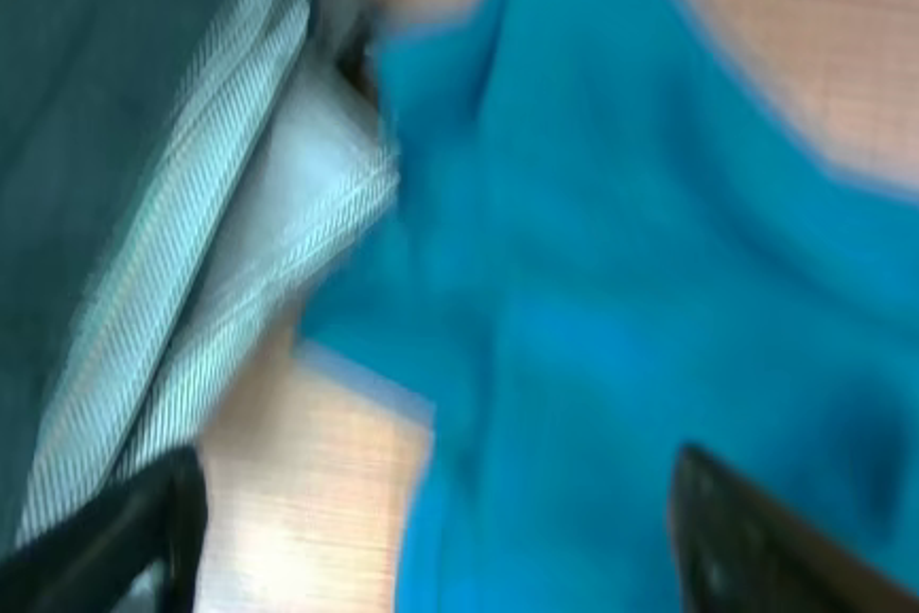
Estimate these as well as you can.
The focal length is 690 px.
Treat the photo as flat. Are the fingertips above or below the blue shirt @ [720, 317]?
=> The fingertips appear below the blue shirt @ [720, 317] in the photo.
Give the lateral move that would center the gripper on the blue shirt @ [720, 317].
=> Looks like 4.7 in to the right.
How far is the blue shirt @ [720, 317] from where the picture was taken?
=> Somewhere near 11.6 in.
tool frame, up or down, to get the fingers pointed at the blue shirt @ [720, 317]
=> Move down.
